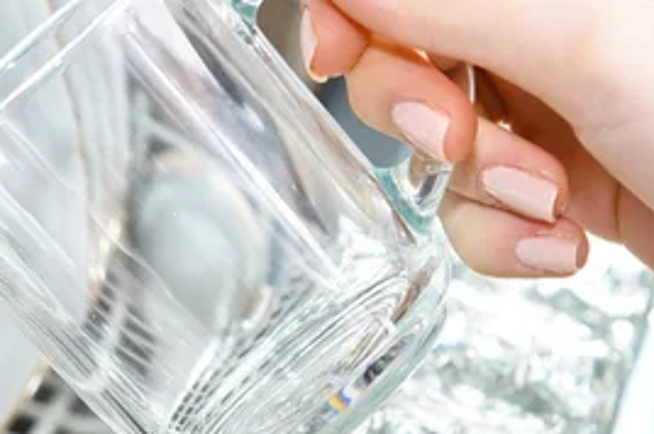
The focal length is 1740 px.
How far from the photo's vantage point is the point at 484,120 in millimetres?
627

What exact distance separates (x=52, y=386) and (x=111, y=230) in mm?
354

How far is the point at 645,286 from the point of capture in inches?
30.1

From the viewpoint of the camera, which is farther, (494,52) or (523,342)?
(523,342)

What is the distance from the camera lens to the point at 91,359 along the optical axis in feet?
1.57

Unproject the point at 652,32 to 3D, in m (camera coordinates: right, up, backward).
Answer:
(0.10, 0.06, -0.53)

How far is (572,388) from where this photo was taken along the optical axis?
26.2 inches

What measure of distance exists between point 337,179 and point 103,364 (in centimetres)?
8

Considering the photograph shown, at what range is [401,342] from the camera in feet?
1.59

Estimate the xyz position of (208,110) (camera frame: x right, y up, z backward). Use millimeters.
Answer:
(-32, 29, -467)

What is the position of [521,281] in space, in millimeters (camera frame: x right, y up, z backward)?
(80, -26, -723)

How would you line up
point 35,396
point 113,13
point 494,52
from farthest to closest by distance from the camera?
point 35,396 → point 494,52 → point 113,13

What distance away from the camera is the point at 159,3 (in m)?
0.46

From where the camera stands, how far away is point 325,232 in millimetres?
479

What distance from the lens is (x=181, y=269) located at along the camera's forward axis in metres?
0.48

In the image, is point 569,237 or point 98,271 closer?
point 98,271

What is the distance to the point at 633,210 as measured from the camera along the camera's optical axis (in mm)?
678

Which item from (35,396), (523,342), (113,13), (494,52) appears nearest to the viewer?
(113,13)

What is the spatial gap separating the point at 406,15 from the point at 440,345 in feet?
0.52

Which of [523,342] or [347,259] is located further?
[523,342]

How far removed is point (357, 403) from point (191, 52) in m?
0.11

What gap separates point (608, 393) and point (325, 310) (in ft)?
0.74

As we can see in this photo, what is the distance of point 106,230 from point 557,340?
0.89ft
